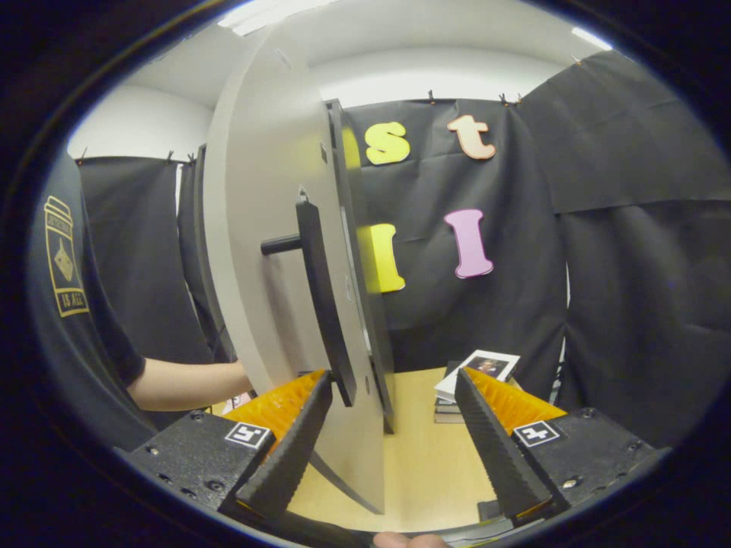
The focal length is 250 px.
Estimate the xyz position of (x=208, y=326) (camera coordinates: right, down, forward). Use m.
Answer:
(-0.869, 0.311, 1.108)

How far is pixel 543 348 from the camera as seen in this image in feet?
2.642

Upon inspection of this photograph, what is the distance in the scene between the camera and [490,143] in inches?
34.13

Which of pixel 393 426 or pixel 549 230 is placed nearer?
pixel 393 426

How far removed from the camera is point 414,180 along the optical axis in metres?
0.947

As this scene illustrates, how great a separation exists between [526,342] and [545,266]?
0.368 m

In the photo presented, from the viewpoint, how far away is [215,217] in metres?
0.112

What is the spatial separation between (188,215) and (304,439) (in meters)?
1.455

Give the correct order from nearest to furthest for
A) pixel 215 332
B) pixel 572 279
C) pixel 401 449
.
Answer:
pixel 401 449 < pixel 572 279 < pixel 215 332

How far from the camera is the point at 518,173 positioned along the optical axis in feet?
2.683

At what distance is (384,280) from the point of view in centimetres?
90.4

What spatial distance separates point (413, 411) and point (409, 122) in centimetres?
134.3

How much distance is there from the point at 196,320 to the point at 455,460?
136.7 cm

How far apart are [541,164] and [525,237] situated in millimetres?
419

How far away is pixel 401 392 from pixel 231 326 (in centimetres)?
73.9

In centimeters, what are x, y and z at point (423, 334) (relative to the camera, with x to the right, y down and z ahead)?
(21.9, 26.2, 88.4)

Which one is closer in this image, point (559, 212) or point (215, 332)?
point (559, 212)

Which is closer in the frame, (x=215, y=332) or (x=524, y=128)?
(x=524, y=128)

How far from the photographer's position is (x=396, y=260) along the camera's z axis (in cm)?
91.8

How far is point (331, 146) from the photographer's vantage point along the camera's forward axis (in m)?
0.431

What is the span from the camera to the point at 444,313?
0.877 m

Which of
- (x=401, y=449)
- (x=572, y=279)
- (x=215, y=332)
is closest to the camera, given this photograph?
(x=401, y=449)

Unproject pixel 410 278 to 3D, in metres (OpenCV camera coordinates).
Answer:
(0.167, 0.021, 0.903)
